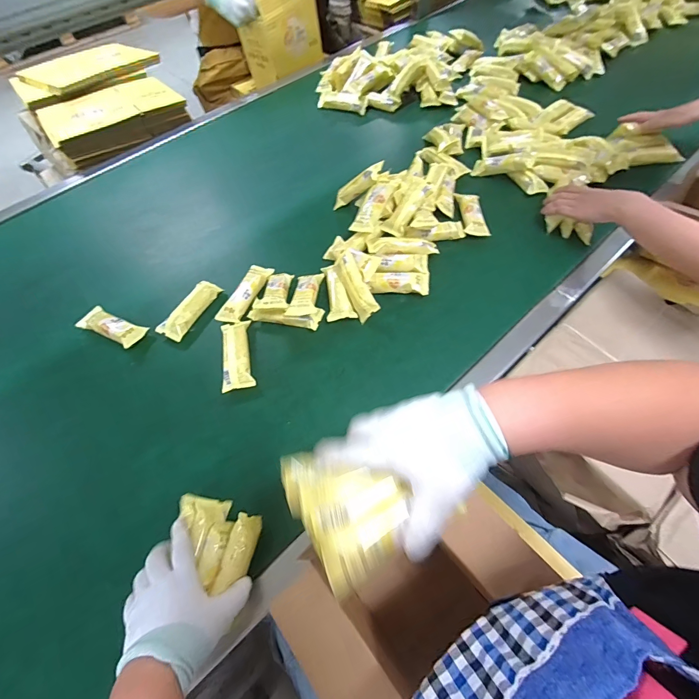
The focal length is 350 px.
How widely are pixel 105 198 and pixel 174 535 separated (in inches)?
29.25

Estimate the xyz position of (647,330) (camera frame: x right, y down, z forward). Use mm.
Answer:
(536, -34, 637)

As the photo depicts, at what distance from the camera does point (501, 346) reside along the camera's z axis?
1.978 ft

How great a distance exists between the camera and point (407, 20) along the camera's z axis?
48.10 inches

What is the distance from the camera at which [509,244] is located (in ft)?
2.274

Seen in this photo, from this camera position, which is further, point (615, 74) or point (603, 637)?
point (615, 74)

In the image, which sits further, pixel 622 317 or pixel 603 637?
pixel 622 317

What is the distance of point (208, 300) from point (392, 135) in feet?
2.392

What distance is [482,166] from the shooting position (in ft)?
2.633

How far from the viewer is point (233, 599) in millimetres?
395

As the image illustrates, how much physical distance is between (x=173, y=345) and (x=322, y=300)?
280mm

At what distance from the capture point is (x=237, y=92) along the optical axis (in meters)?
1.225

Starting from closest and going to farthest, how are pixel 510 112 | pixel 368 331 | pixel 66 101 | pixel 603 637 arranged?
pixel 603 637 → pixel 368 331 → pixel 510 112 → pixel 66 101

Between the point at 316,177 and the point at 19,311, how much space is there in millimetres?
712

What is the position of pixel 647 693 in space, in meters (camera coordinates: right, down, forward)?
(0.171, 0.197, 0.203)

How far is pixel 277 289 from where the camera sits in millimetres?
632

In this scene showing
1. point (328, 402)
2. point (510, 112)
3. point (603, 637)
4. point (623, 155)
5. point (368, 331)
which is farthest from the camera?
point (510, 112)

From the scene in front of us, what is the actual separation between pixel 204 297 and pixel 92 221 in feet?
1.143

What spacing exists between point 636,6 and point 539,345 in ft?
4.232

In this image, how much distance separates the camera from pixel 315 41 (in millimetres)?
1099

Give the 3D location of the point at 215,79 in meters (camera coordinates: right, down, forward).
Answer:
(-0.442, -0.888, 1.166)

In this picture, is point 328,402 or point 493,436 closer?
point 493,436

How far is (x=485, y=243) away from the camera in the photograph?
2.316 ft
